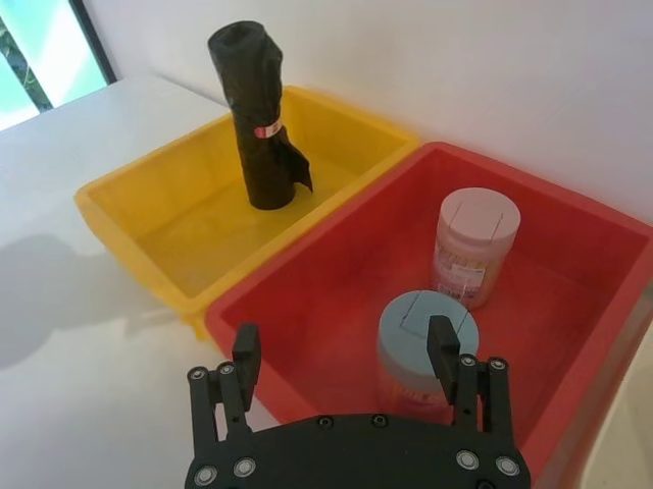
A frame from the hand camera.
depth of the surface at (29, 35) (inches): 45
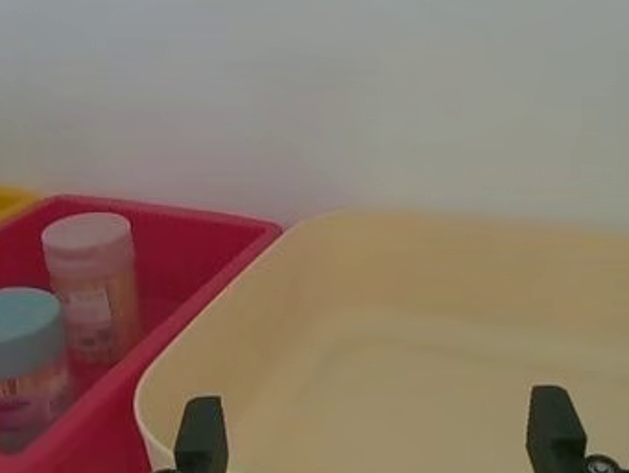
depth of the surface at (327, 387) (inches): 16
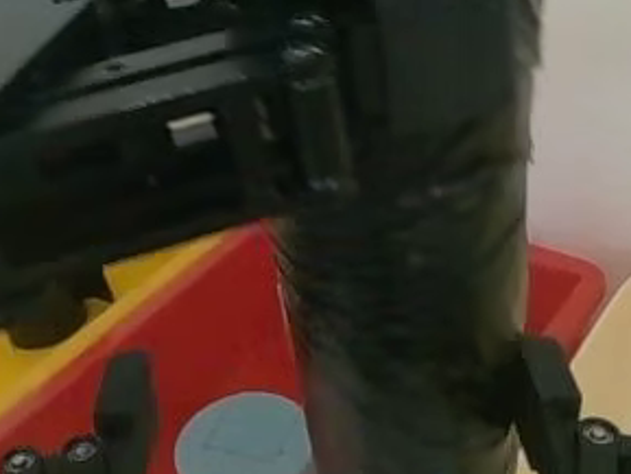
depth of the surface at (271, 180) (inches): 5
